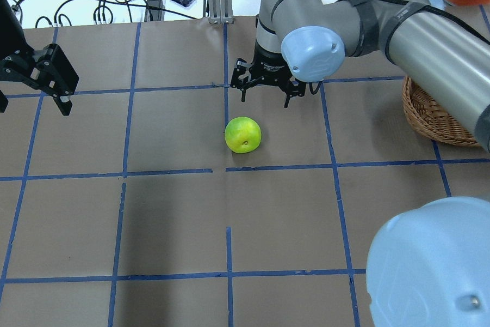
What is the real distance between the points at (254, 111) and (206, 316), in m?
0.491
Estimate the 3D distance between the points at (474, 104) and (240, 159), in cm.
56.1
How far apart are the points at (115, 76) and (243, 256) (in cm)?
58.8
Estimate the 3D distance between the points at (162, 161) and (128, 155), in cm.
8.6
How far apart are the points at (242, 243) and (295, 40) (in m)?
0.445
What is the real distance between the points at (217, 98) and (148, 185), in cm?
28.2
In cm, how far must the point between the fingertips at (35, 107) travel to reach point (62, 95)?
6.5
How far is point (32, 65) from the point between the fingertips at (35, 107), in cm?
9.8
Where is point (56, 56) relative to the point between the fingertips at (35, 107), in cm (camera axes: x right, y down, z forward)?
6.5, -4.3, -8.5
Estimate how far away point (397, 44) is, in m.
0.483
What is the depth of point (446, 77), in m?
0.406
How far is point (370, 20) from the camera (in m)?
0.505
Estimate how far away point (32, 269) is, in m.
0.812
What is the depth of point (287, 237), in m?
0.808
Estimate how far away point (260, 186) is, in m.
0.863
